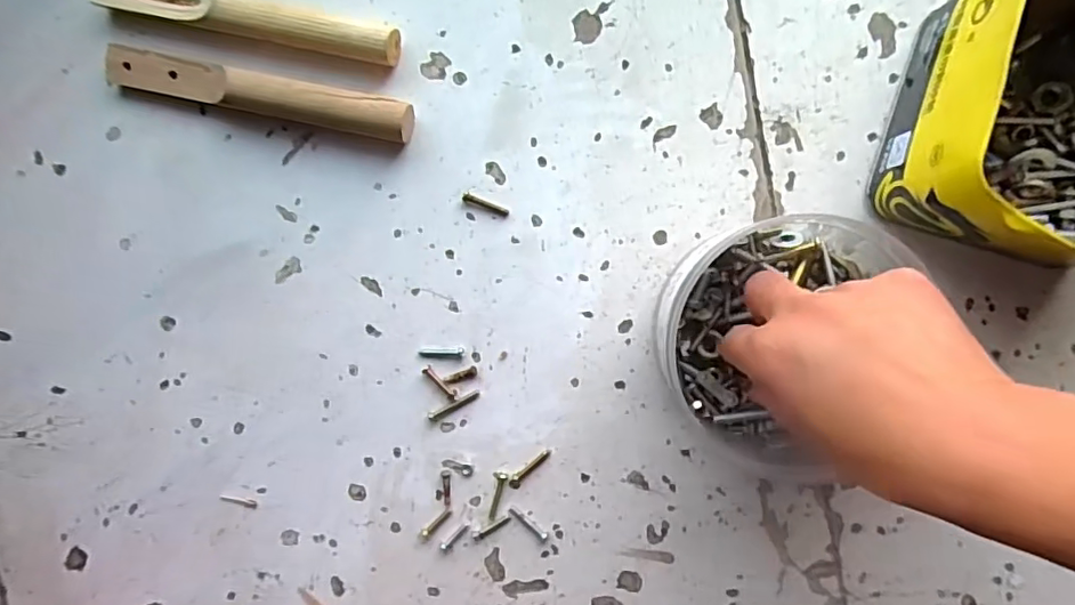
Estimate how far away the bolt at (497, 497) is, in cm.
36.9
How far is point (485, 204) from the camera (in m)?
0.356
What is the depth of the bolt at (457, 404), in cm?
36.7
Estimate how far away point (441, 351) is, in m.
0.363
